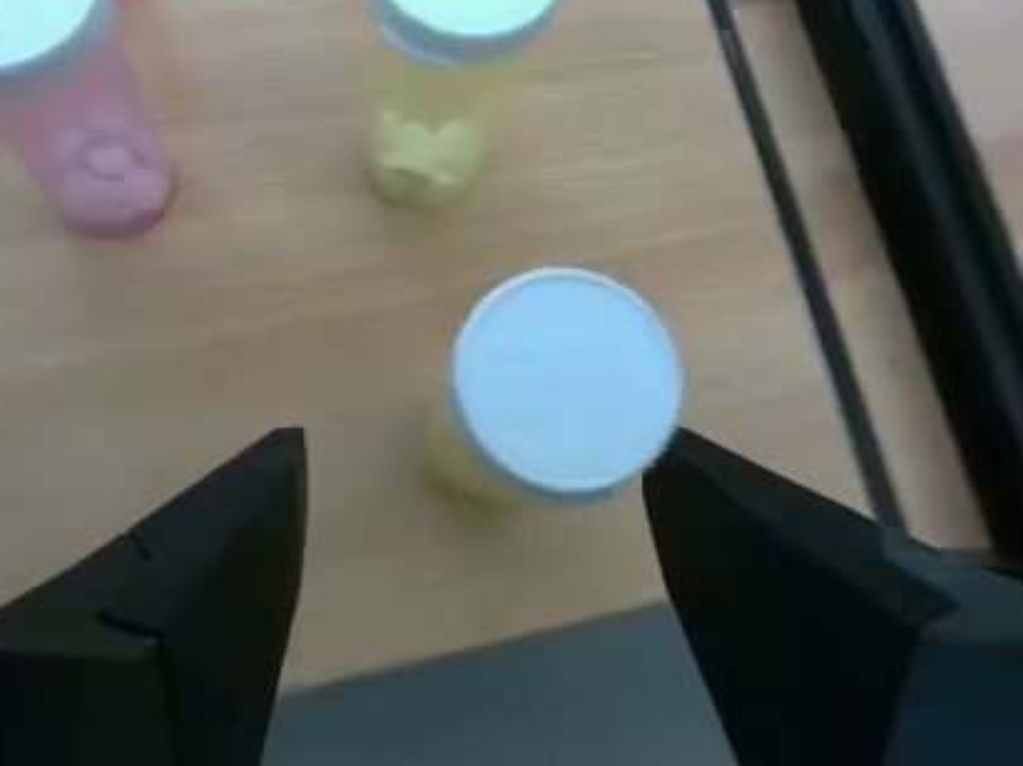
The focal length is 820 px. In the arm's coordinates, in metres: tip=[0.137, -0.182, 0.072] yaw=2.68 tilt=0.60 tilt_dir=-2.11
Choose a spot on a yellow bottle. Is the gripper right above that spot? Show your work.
Yellow bottle: at (553, 389)
Where the gripper would land: (492, 471)
Gap right in the picture ≈ 0.004 m
Gap up in the picture ≈ 0.008 m
Picture right, in the arm's axes = (cos(yaw), sin(yaw)) = (cos(2.68), sin(2.68)) = (-0.895, 0.445)
Picture up, in the arm's axes = (-sin(yaw), cos(yaw)) = (-0.445, -0.895)
Move = gap right * picture right + gap up * picture up = 0.004 * (-0.895, 0.445) + 0.008 * (-0.445, -0.895) = (-0.007, -0.005) m
New position = tip + move = (0.137, -0.182) + (-0.007, -0.005) = (0.130, -0.187) m
Distance to move = sqrt((-0.007)^2 + (-0.005)^2) = 0.009 m
Lined up (within 0.02 m)? 0.009 < 0.02, so yes
